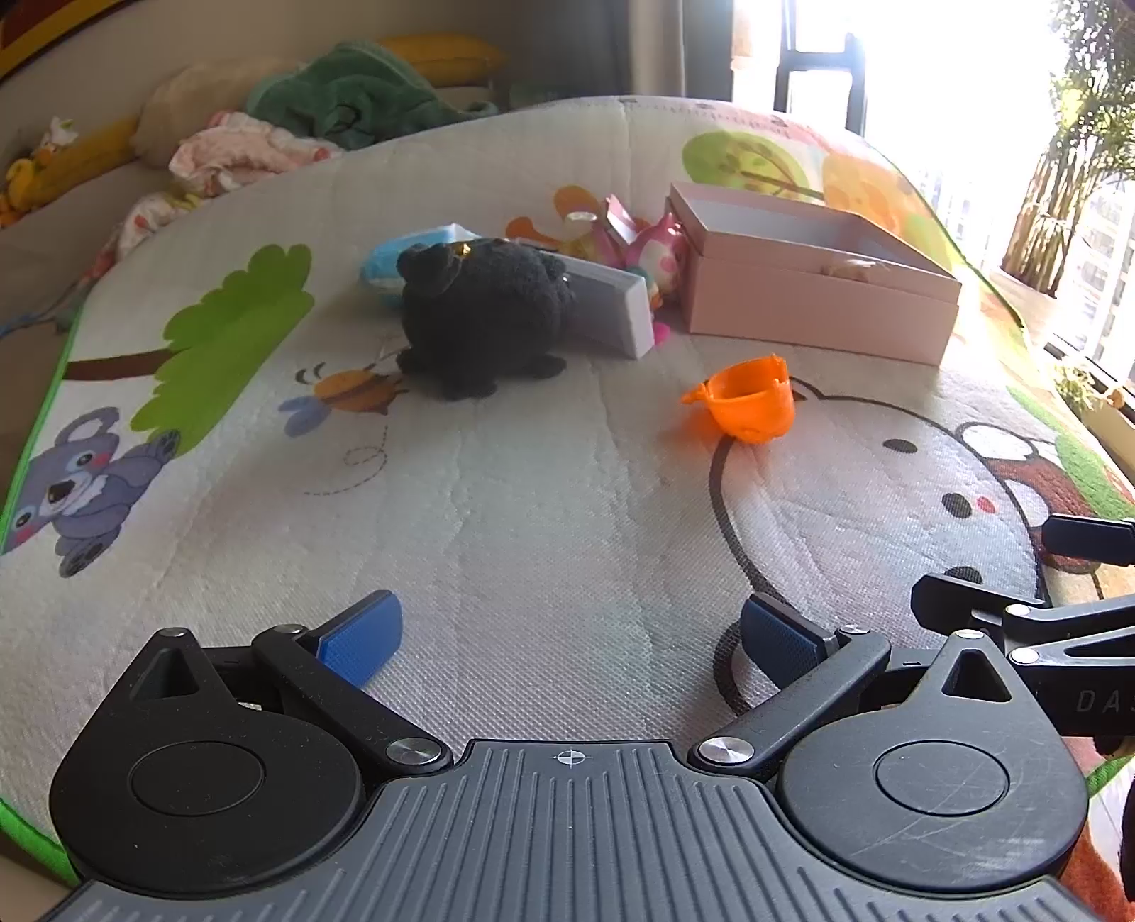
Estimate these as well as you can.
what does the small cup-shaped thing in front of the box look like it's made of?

Shiny plastic

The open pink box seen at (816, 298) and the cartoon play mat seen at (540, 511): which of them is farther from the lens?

The open pink box, I'd say.

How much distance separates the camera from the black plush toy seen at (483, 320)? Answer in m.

0.235 meters, roughly.

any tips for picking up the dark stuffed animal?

Close the jaws gently around its round body, since it's soft and will squash.

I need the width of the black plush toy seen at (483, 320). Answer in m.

I'd estimate 0.085 meters.

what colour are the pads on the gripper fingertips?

Blue

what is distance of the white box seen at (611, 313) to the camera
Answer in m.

0.282 meters.

